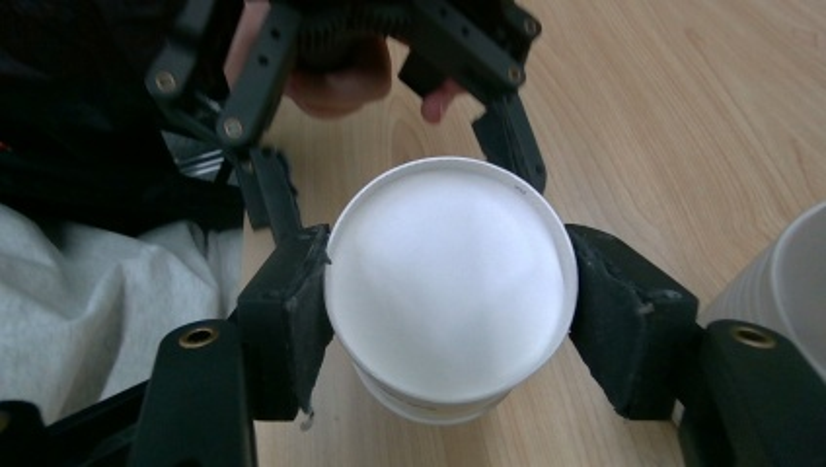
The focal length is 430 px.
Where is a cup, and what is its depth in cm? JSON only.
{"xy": [450, 273], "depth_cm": 8.7}
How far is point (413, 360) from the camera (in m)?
0.082
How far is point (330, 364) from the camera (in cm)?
23.2
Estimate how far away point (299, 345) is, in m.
0.073
